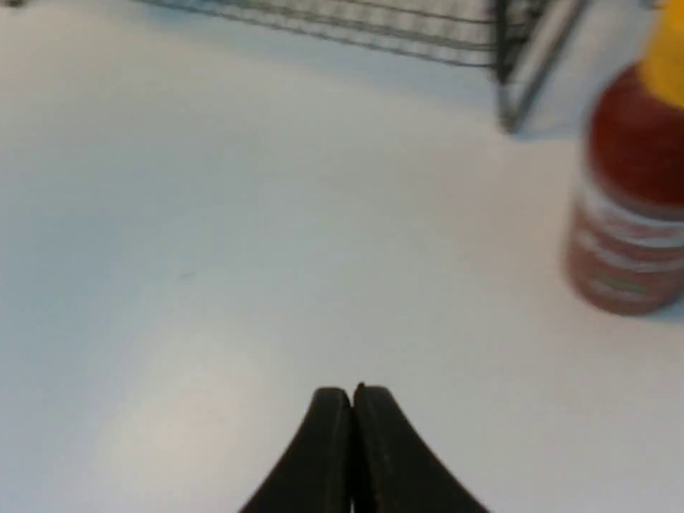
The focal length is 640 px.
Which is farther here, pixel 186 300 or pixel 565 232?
pixel 186 300

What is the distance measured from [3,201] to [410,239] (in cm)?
25.8

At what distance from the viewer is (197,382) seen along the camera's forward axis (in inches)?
11.97

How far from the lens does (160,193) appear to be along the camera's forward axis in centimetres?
35.8

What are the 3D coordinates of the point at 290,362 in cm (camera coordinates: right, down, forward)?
(-2.4, 4.8, 29.3)

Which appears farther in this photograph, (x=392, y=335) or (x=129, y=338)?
(x=129, y=338)

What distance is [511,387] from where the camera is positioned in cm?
26.0

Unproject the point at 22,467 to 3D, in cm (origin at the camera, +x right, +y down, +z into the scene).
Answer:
(-15.7, 10.4, 31.5)

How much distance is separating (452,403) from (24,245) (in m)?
0.263

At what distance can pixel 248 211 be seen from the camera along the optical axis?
334 mm

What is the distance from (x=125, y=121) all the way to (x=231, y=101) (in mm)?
71

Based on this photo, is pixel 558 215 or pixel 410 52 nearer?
pixel 558 215

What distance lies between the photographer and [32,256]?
14.51 inches

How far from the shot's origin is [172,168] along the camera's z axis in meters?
0.363

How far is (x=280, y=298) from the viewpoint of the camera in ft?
1.010

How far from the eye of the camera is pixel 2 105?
1.426ft

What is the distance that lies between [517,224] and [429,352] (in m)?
0.068

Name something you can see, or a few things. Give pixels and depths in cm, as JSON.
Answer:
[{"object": "red bottle", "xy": [657, 192], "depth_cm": 17.2}]
